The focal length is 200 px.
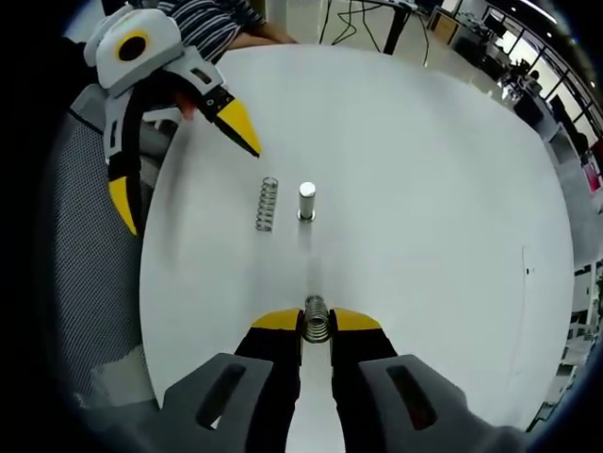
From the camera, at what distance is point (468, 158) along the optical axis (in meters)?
0.234

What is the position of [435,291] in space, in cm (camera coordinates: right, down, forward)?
(13.7, 7.3, 17.6)

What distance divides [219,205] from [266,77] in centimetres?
23.7

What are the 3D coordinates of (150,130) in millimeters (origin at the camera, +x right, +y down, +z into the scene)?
(-217, -127, 185)

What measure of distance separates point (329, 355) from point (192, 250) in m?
0.171

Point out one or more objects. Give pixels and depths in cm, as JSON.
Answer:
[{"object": "spring", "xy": [317, 315], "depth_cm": 11.5}]

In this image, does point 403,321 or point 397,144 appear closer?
point 403,321

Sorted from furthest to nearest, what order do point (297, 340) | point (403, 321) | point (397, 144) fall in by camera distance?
point (397, 144) → point (403, 321) → point (297, 340)

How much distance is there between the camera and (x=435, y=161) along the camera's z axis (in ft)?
0.739

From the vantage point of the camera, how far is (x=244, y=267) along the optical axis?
179 millimetres

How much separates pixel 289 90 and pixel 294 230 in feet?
0.720

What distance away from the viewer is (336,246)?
7.39 inches

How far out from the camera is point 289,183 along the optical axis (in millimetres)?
206

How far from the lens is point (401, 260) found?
185mm

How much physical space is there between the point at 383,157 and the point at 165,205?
27.3 centimetres

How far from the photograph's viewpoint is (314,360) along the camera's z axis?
15.4 cm

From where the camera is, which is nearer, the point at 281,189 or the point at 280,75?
the point at 281,189

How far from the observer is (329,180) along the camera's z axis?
0.209m
